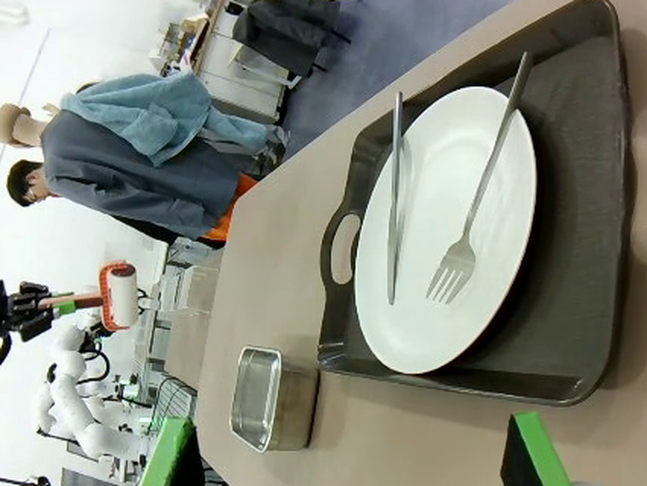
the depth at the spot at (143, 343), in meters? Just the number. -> 4.385
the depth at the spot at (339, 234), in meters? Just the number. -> 0.688
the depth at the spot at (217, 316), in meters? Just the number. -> 1.209
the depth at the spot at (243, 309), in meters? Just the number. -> 1.043
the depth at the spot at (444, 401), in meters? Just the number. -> 0.433
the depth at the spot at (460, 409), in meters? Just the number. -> 0.411
